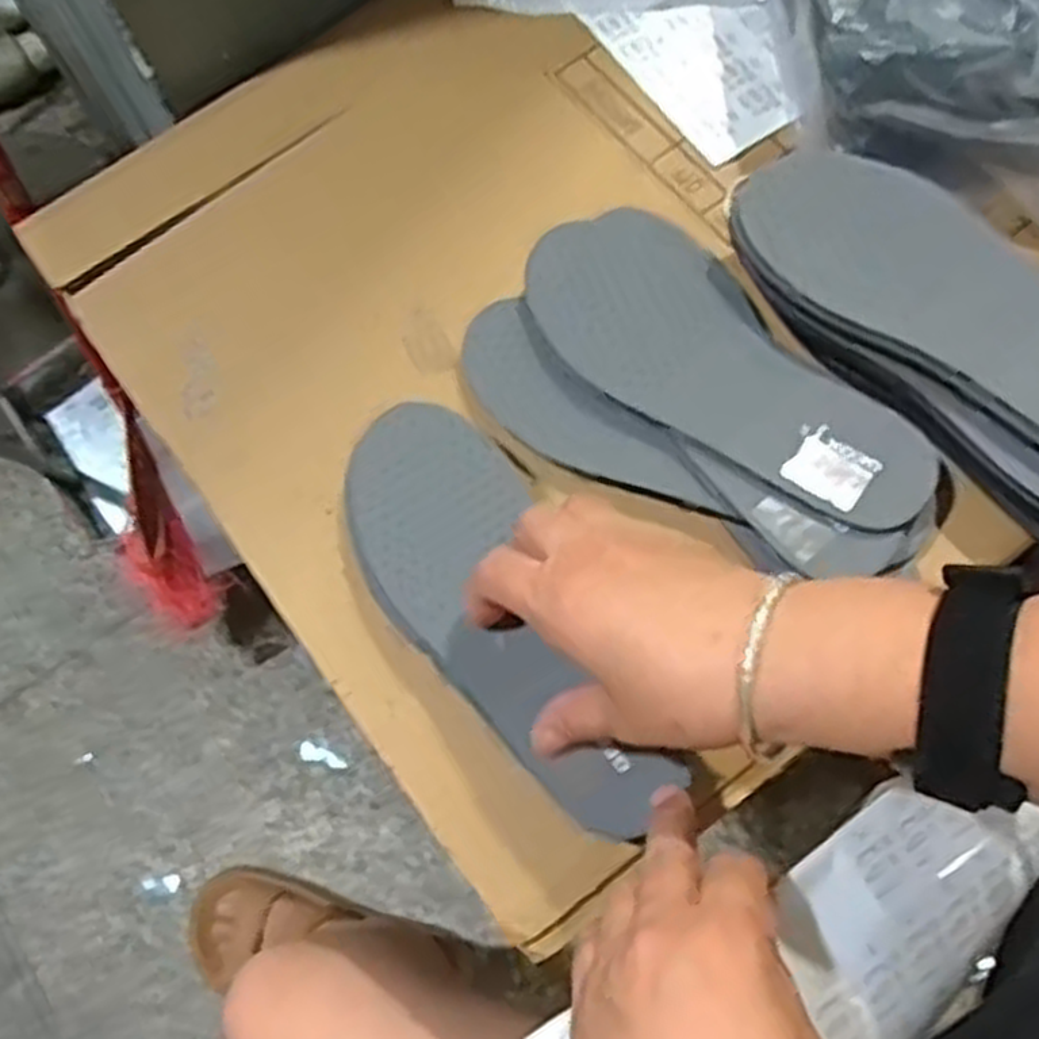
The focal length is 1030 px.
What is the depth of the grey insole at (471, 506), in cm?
42.0
